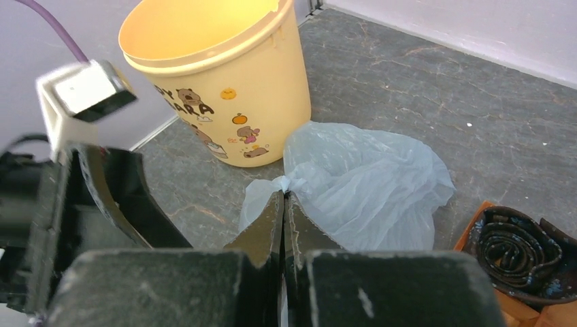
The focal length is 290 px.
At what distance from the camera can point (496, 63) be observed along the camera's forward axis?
0.52m

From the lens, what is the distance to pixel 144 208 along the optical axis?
253 millimetres

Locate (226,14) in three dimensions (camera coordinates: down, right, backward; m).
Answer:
(-0.246, -0.100, -0.481)

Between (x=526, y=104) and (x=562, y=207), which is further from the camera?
(x=526, y=104)

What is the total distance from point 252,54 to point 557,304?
1.247ft

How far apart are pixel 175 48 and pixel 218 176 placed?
22.3 cm

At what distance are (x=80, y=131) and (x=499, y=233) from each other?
41.7 centimetres

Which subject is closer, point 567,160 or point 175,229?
point 175,229

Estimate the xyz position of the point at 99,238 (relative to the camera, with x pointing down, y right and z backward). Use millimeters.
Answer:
(46, -117, -182)

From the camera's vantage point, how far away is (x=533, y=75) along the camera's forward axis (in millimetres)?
487

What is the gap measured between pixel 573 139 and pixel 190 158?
61.2cm

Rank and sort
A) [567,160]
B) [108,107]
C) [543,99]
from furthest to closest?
[543,99] > [567,160] > [108,107]

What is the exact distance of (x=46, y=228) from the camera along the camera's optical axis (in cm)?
17.1

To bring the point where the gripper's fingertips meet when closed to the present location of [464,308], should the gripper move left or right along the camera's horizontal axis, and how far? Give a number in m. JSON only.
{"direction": "right", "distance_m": 0.019}

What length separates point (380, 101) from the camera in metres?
0.54

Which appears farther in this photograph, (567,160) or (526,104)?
(526,104)

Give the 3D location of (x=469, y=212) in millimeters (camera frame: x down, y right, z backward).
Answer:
(65, 243, -390)

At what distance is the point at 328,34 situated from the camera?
2.262ft

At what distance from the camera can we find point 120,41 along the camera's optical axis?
37.1 cm

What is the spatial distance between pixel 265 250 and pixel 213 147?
409 mm

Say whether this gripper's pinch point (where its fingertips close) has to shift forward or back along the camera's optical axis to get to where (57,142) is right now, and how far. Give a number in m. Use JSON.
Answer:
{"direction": "forward", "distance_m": 0.038}

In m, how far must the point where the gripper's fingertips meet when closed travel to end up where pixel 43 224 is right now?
0.14

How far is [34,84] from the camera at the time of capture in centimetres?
51.9

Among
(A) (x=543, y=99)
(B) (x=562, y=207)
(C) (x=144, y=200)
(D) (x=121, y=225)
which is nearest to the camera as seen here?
(D) (x=121, y=225)

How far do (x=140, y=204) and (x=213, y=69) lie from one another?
0.16 metres

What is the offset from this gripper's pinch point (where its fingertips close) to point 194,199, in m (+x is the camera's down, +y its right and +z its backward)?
(0.044, -0.160, -0.364)

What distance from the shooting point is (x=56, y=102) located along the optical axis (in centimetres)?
19.1
